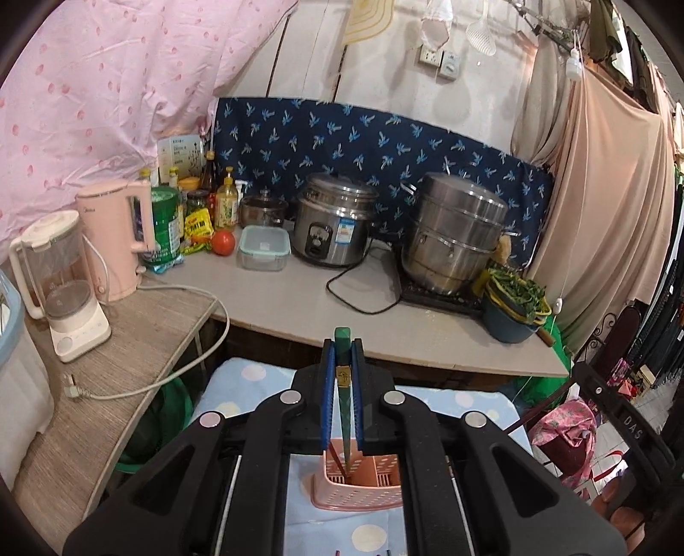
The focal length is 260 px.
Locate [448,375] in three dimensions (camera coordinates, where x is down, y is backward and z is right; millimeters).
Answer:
(312, -751, 338)

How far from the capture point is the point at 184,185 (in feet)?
2.52

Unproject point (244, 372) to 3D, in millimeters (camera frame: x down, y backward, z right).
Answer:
(187, -470, -194)

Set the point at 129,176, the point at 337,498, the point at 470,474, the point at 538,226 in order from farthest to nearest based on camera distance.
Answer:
the point at 538,226, the point at 129,176, the point at 337,498, the point at 470,474

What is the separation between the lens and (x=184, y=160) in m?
0.78

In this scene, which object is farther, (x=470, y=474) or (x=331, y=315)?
(x=331, y=315)

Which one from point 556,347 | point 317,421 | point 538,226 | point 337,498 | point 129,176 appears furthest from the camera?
point 538,226

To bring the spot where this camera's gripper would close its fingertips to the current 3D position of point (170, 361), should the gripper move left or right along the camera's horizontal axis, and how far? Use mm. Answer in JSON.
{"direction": "left", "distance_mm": 291}

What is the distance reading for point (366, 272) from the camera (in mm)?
855

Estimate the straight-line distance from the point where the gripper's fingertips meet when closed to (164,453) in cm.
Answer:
9.8

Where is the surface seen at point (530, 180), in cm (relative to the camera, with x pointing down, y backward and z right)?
(-40.2, -83.1, 77.7)

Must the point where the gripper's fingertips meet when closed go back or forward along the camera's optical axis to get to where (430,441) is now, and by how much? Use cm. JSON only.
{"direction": "back", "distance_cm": 7.5}

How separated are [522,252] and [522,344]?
41.0 centimetres

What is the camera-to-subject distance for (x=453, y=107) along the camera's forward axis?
86.3cm

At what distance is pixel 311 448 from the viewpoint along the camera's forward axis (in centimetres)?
6.5

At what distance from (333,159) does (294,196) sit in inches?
8.79

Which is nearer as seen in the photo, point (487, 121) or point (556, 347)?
point (556, 347)

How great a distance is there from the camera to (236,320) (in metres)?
0.53

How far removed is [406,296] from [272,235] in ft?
1.45

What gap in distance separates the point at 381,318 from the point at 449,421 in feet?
1.96

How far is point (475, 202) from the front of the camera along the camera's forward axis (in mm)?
589

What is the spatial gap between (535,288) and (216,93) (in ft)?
4.23

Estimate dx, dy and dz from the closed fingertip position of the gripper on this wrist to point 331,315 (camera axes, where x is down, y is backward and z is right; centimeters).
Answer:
(5.6, -49.2, -2.8)

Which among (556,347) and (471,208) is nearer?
(471,208)

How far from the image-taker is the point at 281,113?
32.93 inches

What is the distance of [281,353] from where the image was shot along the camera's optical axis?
71.9 cm

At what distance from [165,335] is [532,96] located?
1.52 meters
